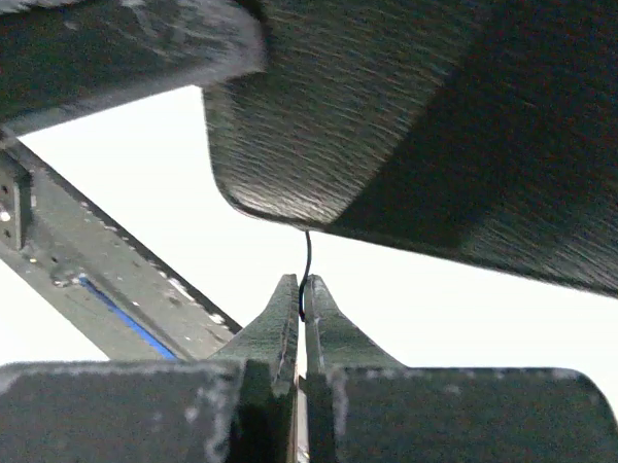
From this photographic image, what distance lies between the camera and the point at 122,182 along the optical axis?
0.21 metres

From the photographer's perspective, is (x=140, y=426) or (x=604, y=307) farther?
(x=604, y=307)

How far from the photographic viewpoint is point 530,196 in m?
0.11

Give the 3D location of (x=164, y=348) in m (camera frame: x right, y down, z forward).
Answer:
(-0.086, 0.069, 0.261)

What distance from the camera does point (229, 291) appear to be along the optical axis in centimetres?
21.2

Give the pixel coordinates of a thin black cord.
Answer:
(309, 259)

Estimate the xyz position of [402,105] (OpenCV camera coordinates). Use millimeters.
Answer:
(23, -31, 109)

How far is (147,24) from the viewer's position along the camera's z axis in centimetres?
9.9

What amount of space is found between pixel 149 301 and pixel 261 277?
8.8cm

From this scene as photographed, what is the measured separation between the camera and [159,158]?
19.1 centimetres

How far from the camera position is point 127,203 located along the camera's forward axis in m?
0.22

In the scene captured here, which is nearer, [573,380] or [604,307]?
[573,380]

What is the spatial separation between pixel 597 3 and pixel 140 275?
0.22 m

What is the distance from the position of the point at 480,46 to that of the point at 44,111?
0.10 meters

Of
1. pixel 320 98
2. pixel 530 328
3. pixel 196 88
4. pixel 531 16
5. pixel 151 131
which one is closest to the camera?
pixel 531 16

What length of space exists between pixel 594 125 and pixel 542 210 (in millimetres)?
22

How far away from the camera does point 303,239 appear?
0.17 metres

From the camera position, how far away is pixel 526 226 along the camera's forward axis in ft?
0.36
